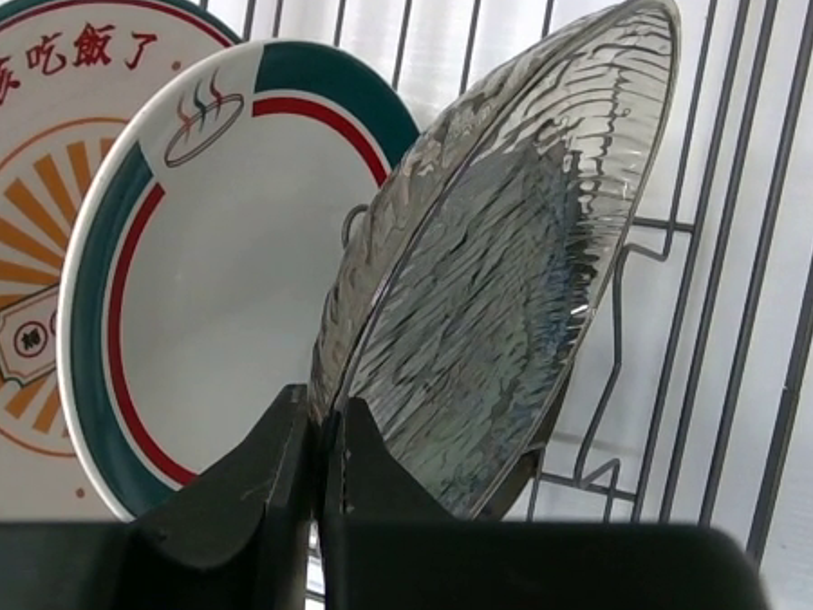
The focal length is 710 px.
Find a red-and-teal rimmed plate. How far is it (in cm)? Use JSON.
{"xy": [203, 257], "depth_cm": 22.5}
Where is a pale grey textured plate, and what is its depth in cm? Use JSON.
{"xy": [481, 255], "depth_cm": 17.0}
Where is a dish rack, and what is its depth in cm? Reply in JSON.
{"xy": [682, 239], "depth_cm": 29.5}
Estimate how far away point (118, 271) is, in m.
0.196
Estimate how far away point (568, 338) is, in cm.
22.8
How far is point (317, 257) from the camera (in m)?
0.268
